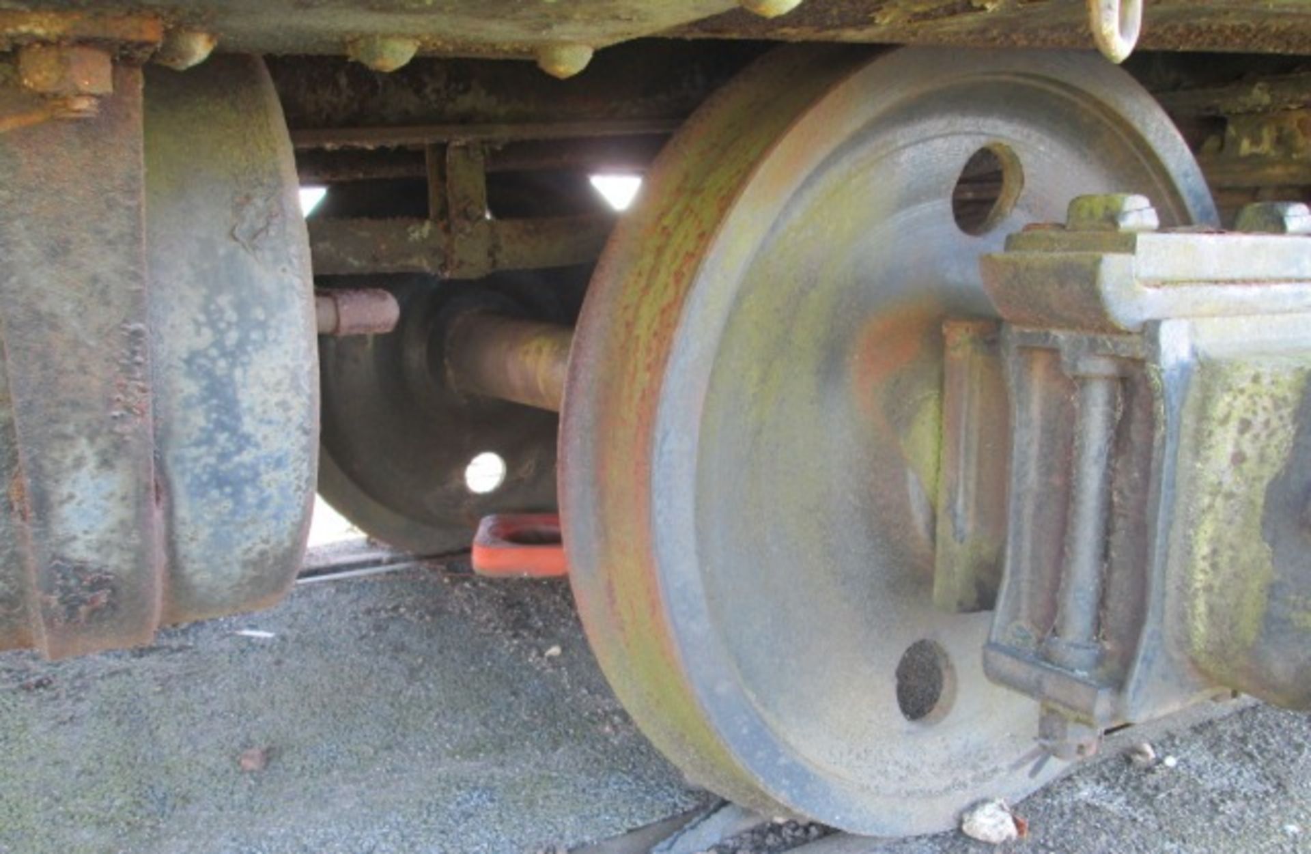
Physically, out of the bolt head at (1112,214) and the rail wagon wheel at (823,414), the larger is the rail wagon wheel.
